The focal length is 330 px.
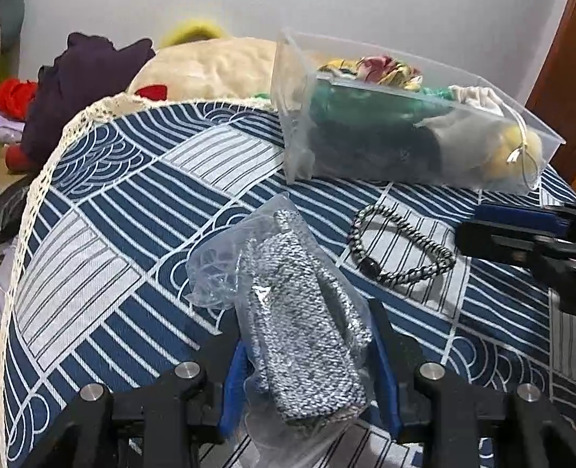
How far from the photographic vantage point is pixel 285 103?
23.3 cm

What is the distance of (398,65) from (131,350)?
215mm

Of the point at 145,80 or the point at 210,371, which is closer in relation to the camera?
the point at 210,371

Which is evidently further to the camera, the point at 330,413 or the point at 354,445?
the point at 354,445

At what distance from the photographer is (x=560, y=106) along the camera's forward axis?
148.4cm

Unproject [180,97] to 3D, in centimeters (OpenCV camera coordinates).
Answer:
(-19.6, -24.2, 53.5)

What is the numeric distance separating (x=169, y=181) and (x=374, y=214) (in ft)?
0.447

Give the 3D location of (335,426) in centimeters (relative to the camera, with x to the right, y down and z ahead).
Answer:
(1.3, 5.9, 8.8)

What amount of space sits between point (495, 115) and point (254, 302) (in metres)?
0.221

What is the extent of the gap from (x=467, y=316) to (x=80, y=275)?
0.209 meters

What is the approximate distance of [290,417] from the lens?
3.14 inches

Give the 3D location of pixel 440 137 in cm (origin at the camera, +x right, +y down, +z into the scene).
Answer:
(10.8, -6.9, 21.1)

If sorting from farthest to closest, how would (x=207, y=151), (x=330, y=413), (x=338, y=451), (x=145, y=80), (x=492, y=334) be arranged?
(x=145, y=80)
(x=207, y=151)
(x=492, y=334)
(x=338, y=451)
(x=330, y=413)

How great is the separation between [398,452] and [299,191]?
0.163 metres

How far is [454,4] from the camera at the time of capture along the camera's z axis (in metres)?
1.303

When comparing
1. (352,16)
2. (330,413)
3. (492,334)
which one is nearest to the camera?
(330,413)

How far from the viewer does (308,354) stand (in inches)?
3.65

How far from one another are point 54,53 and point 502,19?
2461 mm

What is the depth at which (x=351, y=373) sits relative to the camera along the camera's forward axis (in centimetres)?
8.8

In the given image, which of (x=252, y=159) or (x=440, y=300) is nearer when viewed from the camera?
(x=440, y=300)

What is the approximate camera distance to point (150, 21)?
1.140m

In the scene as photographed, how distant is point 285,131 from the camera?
0.729 feet

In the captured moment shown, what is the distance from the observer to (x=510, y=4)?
4.246 ft
